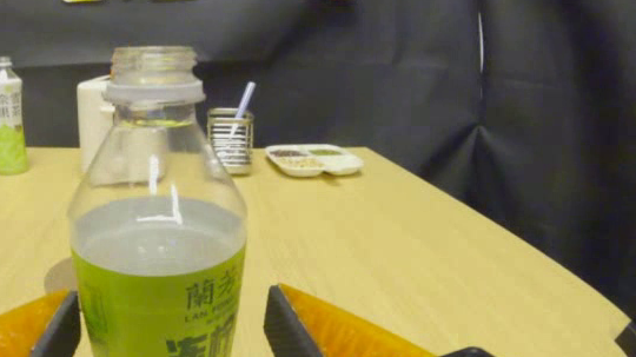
Is the table at pixel (425, 242) less than 900 millimetres out from the lens? Return JSON.
Answer:
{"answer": true}
what depth is the straw at pixel (246, 98) at
I need it in millimeters. Return JSON.
Answer:
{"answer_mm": 614}
the depth at the divided tray at pixel (315, 159), in millimeters? Return JSON.
Answer:
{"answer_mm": 626}
I'm trying to tell which is farther from the camera, the slim drink bottle at pixel (7, 118) or the spot at pixel (408, 276). Return JSON.
Answer:
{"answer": "slim drink bottle at pixel (7, 118)"}
